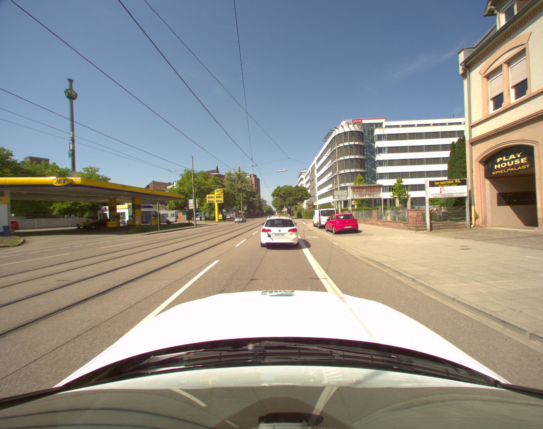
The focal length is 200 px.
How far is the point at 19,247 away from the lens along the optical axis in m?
13.2

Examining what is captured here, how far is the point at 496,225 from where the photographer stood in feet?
37.5

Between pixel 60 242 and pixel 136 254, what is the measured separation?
41.0 ft

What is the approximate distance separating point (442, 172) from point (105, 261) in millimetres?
18534

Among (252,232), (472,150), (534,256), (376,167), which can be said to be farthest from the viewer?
(376,167)

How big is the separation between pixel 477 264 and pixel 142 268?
900 cm

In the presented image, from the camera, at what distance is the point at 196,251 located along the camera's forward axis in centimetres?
886

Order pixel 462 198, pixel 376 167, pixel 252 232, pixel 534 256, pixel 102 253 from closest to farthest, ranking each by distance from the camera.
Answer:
1. pixel 534 256
2. pixel 102 253
3. pixel 462 198
4. pixel 252 232
5. pixel 376 167

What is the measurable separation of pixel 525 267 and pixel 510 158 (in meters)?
8.69

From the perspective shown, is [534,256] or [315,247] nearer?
[534,256]

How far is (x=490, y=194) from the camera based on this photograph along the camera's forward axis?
11.6 m

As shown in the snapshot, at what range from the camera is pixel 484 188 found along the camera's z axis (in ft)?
38.1

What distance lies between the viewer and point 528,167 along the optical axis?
879cm

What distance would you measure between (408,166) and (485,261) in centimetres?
5316

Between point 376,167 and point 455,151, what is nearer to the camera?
point 455,151

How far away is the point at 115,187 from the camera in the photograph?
23.5 meters

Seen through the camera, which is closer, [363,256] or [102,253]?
[363,256]

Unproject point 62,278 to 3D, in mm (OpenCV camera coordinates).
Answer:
(-5674, 1712, 5414)

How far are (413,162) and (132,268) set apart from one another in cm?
5880

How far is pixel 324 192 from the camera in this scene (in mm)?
61708

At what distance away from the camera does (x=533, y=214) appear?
868cm

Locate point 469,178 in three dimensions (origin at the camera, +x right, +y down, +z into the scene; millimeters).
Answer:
(11267, -1984, 11794)

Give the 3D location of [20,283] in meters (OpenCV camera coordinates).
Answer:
(-6.45, 1.75, 5.14)
